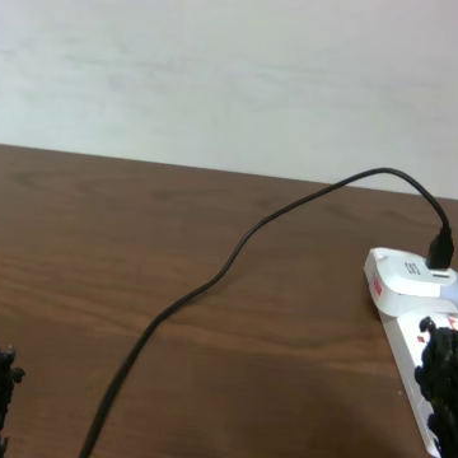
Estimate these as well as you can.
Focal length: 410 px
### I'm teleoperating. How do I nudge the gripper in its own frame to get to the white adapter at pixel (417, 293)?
0.161 m to the right, 0.103 m down and 0.191 m forward

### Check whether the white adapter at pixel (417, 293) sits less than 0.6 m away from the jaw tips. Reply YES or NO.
YES

